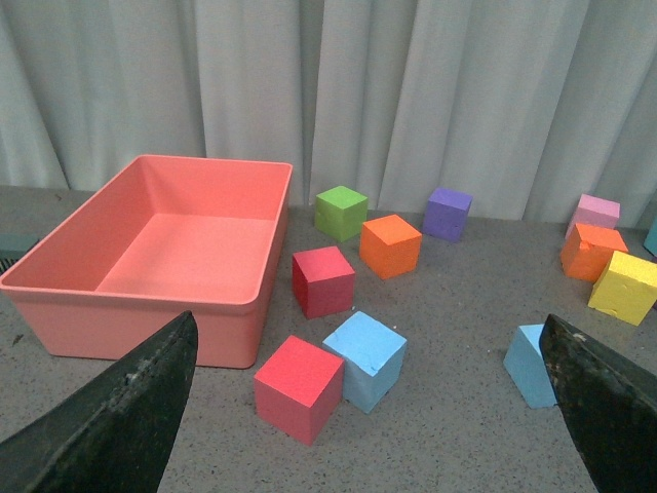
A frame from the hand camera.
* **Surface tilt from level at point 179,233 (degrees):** 1
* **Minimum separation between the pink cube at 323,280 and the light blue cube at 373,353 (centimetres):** 6.6
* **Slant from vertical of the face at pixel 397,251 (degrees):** 1
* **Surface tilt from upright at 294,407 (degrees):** 0
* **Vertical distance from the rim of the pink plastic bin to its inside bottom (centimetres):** 10.1
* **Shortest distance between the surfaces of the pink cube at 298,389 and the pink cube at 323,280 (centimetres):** 9.0
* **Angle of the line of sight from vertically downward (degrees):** 57
